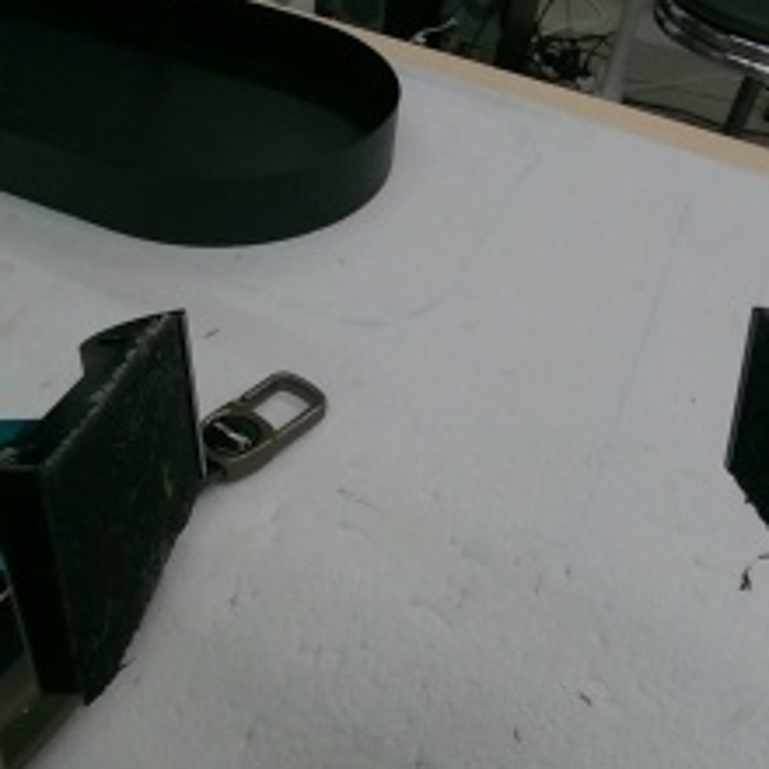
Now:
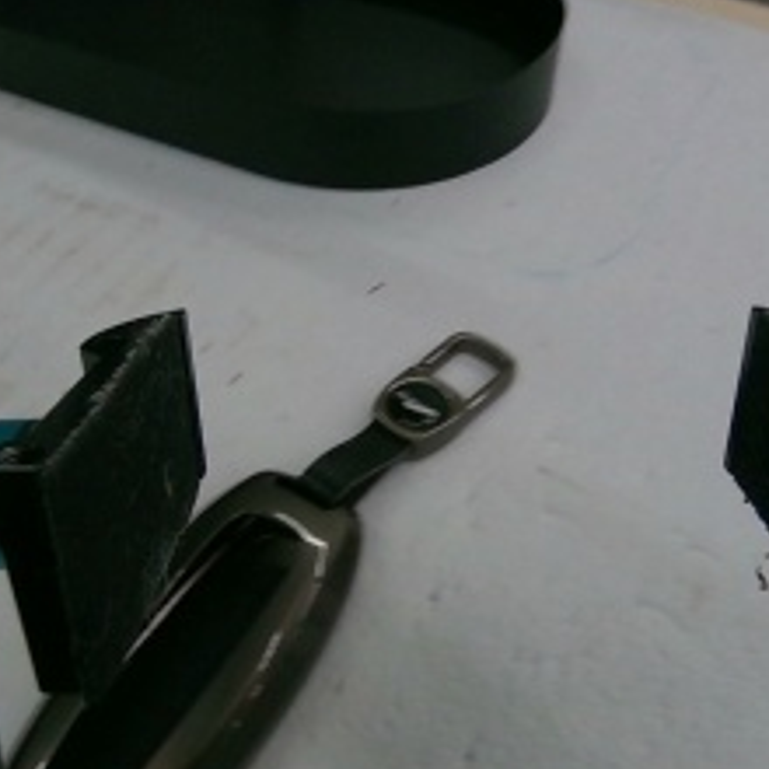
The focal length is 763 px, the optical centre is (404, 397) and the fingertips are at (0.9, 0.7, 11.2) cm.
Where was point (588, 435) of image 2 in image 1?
[386, 461]
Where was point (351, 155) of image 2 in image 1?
[203, 214]
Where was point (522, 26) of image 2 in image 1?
[363, 102]
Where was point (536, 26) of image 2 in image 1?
[374, 102]
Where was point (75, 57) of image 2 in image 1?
out of view
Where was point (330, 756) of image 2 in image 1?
[122, 738]
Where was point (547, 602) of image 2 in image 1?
[333, 604]
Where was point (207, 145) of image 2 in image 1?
[67, 201]
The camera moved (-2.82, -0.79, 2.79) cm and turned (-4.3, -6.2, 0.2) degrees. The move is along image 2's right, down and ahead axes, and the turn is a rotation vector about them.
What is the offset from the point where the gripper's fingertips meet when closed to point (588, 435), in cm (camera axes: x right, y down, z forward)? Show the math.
Same point in image 1: (386, 461)
Lens distortion: small
With the camera's turn undone = (386, 461) rotated by (4.3, 6.2, -0.2) degrees = (469, 404)
Parallax in x = 469 - 588 = -119 px
Pixels from centre = 469 - 404 = 65 px
Depth = (focal length * move right - pixels from centre * move ahead) / parallax = (763 * (-2.82) - 65 * 2.79) / (-119) = (-2151.66 - 181.35) / (-119) = -2333.01 / (-119) = 19.6 cm
Right of the camera = (x - centre x) * depth / focal length = (588 - 404) * 19.6 / 763 = 4.7 cm
Down from the camera = (y - centre y) * depth / focal length = (435 - 397) * 19.6 / 763 = 1.0 cm
Offset = (right, down, depth) - fingertips = (4.7, 1.0, 19.6) - (0.9, 0.7, 11.2) = (3.8, 0.3, 8.4) cm
If I closed now, would that point be between the fingertips? no
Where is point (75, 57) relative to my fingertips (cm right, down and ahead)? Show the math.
Same point in image 1: out of view, so can't triangulate
Estimated depth: about 26.1 cm
Right of the camera: about -11.4 cm
Down from the camera: about -11.7 cm
Offset = (right, down, depth) - fingertips = (-11.4, -11.7, 26.1) - (0.9, 0.7, 11.2) = (-12.3, -12.4, 14.9) cm
If I closed now, would that point be between the fingertips? no
